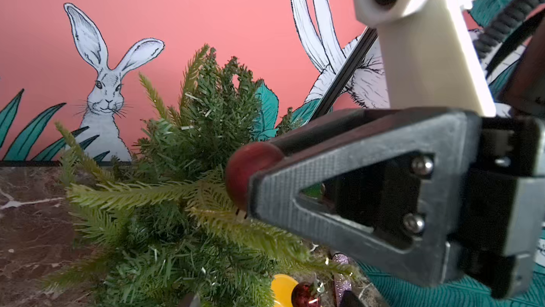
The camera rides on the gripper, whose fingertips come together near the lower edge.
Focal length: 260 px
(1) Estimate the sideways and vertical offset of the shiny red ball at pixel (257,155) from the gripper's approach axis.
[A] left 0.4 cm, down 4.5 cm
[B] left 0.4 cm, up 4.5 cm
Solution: [B]
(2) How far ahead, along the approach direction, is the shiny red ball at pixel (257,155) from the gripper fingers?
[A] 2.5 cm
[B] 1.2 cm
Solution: [A]
